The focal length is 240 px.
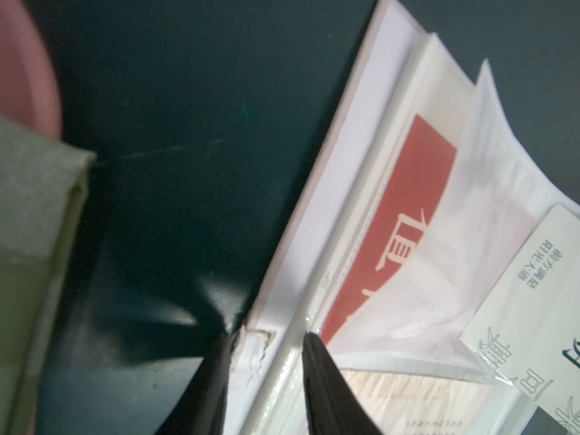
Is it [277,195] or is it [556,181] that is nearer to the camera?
[277,195]

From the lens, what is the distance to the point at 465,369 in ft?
0.543

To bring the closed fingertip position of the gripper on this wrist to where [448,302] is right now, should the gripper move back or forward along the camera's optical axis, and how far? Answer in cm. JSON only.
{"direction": "forward", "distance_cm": 4.1}

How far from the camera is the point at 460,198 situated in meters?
0.122

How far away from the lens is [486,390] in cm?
18.8

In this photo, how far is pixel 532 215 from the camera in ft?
0.509

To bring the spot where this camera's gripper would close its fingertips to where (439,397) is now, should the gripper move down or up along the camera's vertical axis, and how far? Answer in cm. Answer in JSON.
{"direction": "down", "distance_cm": 5.6}

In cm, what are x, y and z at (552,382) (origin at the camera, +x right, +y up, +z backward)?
(15.3, -9.1, -16.0)

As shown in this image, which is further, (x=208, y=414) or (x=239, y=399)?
(x=239, y=399)

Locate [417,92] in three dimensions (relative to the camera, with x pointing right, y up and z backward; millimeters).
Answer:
(47, 44, -96)

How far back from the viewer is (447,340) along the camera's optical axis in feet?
0.486

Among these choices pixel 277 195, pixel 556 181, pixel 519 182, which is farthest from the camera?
pixel 556 181

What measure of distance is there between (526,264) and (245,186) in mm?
179

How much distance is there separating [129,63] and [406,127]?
9.3 centimetres

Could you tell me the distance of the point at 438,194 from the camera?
0.378 feet

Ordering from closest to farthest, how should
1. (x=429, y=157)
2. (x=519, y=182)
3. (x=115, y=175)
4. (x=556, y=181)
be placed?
(x=115, y=175) < (x=429, y=157) < (x=519, y=182) < (x=556, y=181)

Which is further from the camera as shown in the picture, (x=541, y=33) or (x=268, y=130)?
(x=541, y=33)

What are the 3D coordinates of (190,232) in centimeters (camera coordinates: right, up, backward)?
(-3.1, -0.4, -7.3)

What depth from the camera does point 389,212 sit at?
0.342 feet

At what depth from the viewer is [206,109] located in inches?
2.56

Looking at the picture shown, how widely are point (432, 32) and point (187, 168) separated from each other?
3.90 inches

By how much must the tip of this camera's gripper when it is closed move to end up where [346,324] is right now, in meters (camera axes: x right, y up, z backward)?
(0.033, 0.005, -0.014)

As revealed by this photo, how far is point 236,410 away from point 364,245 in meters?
0.080

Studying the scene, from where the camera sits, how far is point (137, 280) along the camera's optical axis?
0.070 meters

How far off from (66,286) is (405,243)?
0.405ft

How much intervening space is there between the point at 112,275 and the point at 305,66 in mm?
81

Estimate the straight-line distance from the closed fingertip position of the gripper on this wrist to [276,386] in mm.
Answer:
16
